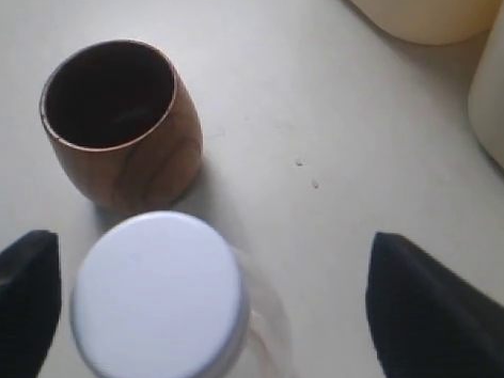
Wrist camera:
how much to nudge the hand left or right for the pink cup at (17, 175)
Not found.

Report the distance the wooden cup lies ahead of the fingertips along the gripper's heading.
6.9 inches.

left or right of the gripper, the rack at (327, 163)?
Not in the image.

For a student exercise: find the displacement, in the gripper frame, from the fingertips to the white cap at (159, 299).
Left: 0.5 inches, then down: 0.1 inches, then back: 0.3 inches.

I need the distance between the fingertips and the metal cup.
Not in frame.

